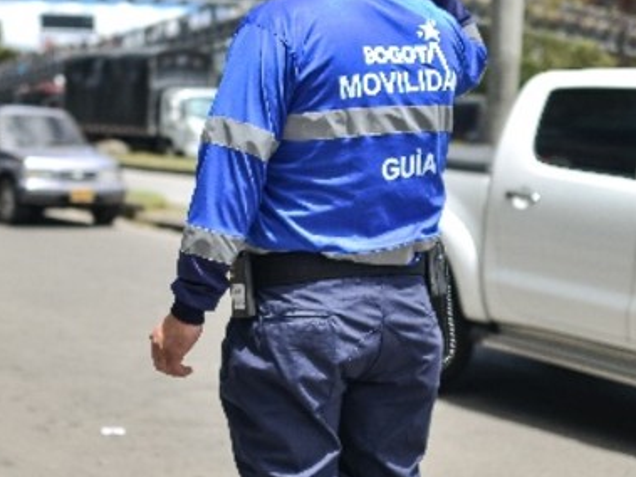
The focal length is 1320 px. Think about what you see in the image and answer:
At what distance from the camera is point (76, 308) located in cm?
1104

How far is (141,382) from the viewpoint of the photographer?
8.19 meters

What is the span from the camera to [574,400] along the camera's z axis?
26.1 feet

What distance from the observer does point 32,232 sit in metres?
17.4

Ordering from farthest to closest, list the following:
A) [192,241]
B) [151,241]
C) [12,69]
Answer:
[12,69] > [151,241] > [192,241]

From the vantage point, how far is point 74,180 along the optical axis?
59.6 feet

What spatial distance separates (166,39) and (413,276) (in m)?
52.7

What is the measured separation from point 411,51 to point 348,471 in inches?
40.7

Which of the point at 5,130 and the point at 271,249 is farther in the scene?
the point at 5,130

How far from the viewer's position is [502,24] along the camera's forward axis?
1392 centimetres

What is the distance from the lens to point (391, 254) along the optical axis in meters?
3.14

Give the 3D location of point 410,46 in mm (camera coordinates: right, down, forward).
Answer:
(222, -463, 3205)

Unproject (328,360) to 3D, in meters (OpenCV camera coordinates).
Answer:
(0.02, 0.28, 3.00)

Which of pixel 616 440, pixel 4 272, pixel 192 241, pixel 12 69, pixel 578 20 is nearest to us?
pixel 192 241

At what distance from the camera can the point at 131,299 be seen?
11.6 metres

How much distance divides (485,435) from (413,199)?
13.1 ft

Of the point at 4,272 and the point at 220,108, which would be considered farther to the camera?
the point at 4,272

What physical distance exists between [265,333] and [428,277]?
49 cm

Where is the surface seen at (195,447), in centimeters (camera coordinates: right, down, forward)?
(-62, 106, 664)

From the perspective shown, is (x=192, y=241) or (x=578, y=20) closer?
(x=192, y=241)

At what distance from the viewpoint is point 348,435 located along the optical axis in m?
3.18

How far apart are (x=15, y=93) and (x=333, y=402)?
66960mm

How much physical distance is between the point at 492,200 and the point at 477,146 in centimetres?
139
